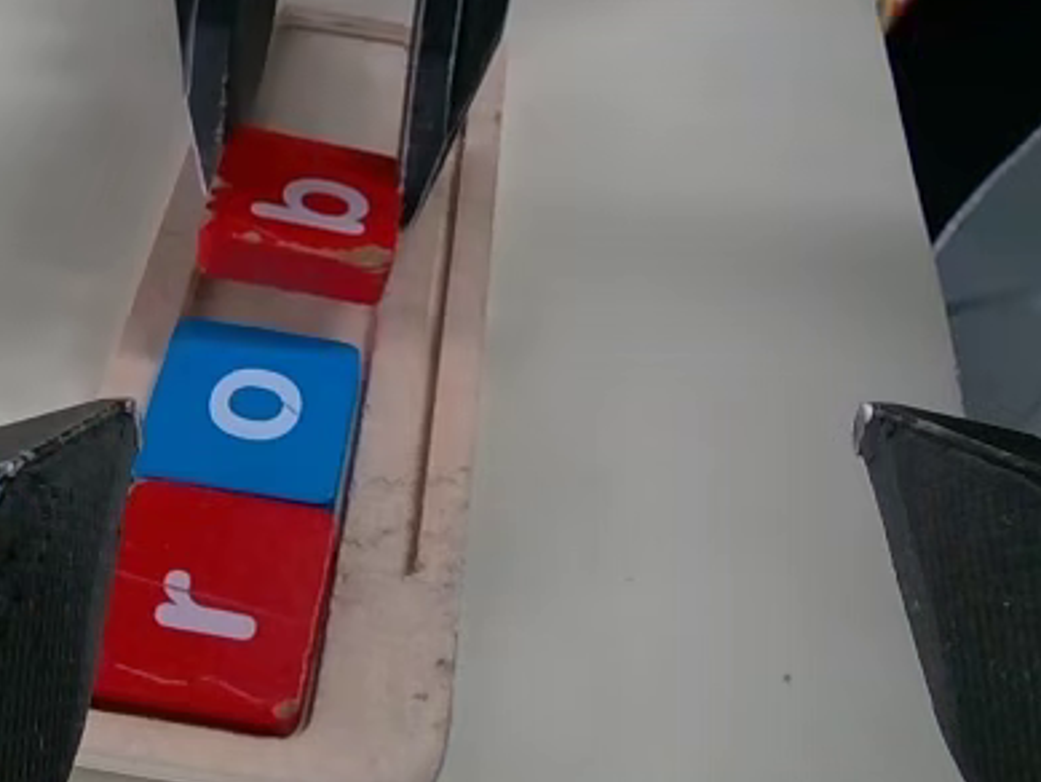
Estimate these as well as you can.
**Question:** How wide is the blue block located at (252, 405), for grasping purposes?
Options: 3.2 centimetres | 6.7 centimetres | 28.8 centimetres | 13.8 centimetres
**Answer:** 3.2 centimetres

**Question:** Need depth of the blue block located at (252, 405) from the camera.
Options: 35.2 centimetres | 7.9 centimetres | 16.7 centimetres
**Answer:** 16.7 centimetres

